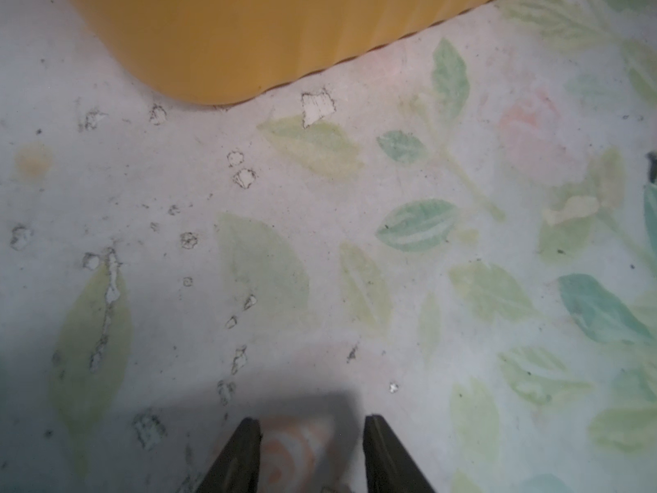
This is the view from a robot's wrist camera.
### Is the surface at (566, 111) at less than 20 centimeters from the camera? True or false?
true

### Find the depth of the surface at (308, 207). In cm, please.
About 11.1 centimeters.

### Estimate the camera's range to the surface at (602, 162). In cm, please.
Maybe 13.7 centimeters.

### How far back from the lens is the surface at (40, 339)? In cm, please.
About 8.6 centimeters from the camera.

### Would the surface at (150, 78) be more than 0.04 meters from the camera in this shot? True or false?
true

